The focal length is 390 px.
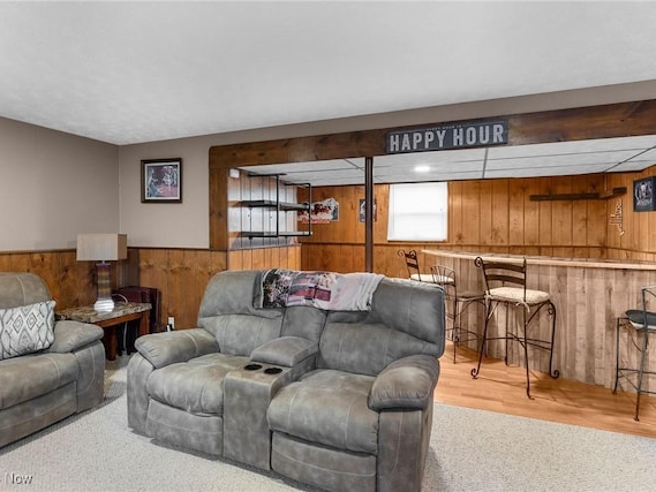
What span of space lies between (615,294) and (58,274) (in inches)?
214

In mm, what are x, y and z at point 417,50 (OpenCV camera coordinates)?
(543, -1181, 2338)

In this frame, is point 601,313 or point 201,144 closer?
point 601,313

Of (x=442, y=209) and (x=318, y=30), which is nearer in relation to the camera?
(x=318, y=30)

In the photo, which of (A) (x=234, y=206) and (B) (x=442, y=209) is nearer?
(A) (x=234, y=206)

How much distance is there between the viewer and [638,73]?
2.64 meters

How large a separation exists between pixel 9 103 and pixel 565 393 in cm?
527

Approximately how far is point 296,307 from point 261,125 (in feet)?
6.89

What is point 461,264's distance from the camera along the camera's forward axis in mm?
4454

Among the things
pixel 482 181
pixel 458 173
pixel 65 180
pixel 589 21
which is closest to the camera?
pixel 589 21

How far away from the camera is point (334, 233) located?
7.59 meters

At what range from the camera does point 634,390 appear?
3298 millimetres

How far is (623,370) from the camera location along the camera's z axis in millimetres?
3273

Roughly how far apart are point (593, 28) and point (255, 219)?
3.90 meters

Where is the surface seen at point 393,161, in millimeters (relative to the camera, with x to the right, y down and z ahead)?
(747, -952, 4398)

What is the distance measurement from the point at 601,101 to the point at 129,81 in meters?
3.51

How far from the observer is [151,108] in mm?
3498

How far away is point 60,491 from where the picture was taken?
2101 mm

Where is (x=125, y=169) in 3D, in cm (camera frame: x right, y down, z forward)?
(-251, -94, 490)

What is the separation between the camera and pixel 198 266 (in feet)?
14.9

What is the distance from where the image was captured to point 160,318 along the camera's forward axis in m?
4.73

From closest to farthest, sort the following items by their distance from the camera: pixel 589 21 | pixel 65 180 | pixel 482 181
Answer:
pixel 589 21
pixel 65 180
pixel 482 181

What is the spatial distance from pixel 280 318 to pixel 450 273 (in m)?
2.46
